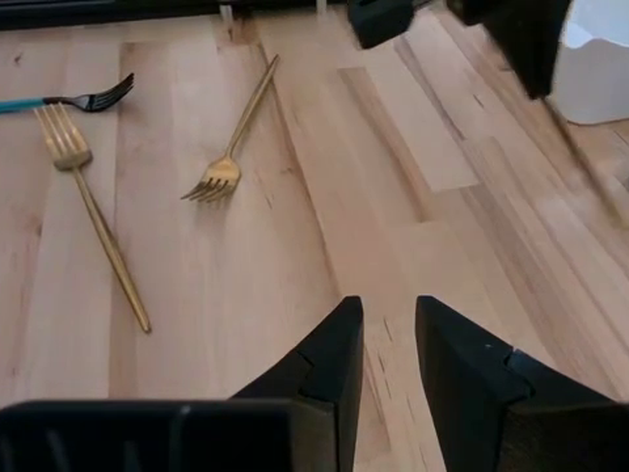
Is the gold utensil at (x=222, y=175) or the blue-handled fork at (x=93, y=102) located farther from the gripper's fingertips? blue-handled fork
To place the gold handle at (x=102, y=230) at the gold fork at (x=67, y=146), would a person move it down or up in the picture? up
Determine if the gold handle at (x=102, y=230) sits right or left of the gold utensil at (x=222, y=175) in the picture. left
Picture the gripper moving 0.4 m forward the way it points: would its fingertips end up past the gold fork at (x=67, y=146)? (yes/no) yes
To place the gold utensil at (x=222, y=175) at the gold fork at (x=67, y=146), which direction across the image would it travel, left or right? left
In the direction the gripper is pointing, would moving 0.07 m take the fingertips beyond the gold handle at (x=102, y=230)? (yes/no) no
